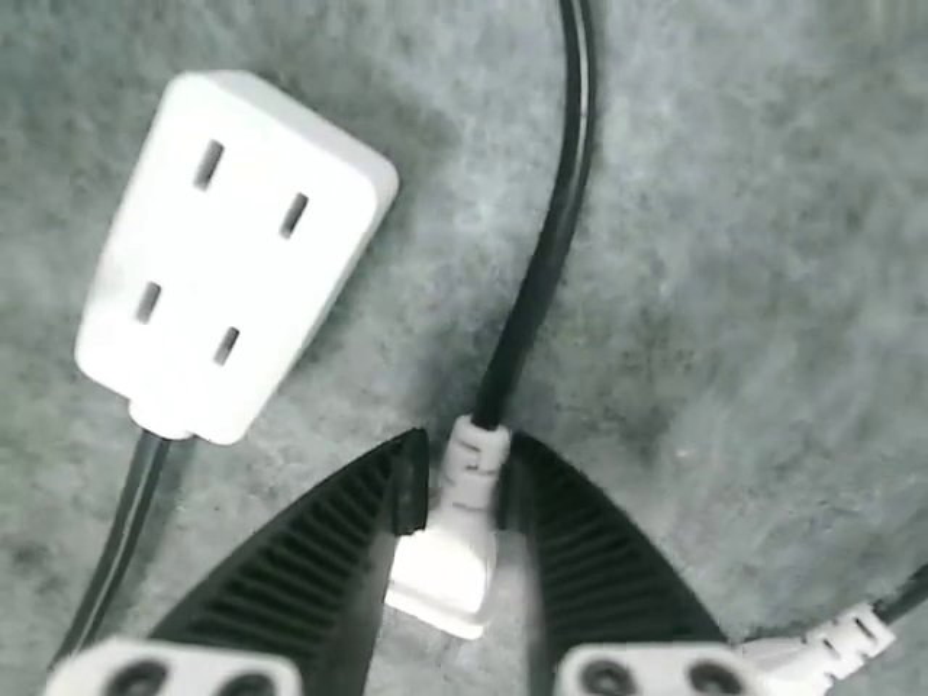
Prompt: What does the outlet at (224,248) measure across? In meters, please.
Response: Approximately 0.034 m.

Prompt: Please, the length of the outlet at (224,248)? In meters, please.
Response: About 0.056 m, I think.

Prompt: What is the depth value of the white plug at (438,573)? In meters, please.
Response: It's roughly 0.125 m from the lens.

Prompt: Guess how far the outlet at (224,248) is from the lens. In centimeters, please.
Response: Roughly 10.0 cm from the viewpoint.

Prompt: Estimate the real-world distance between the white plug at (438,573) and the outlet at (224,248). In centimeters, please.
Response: 7.1 cm

